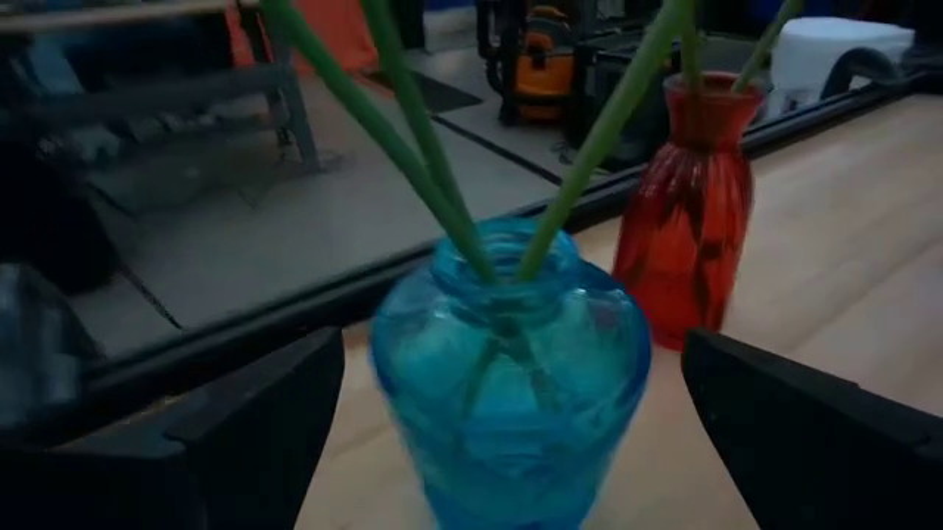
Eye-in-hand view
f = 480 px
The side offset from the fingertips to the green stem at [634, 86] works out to 2.1 cm to the right.
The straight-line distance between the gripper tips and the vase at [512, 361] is 0.4 cm.
